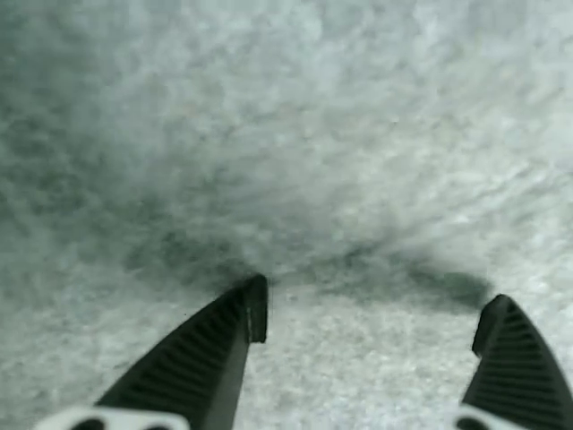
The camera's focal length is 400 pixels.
How far is the spot at (450, 94) from me, looking through this camera?
A) 5.5 cm B) 3.3 cm C) 9.4 cm D) 1.9 cm
C
At what distance from the camera does the spot at (264, 274) appear?
A) 4.4 cm B) 11.6 cm C) 7.2 cm D) 18.8 cm
B
Could you estimate how far the spot at (59, 261) is from the camera?
A) 11.5 cm B) 27.2 cm C) 17.7 cm
A
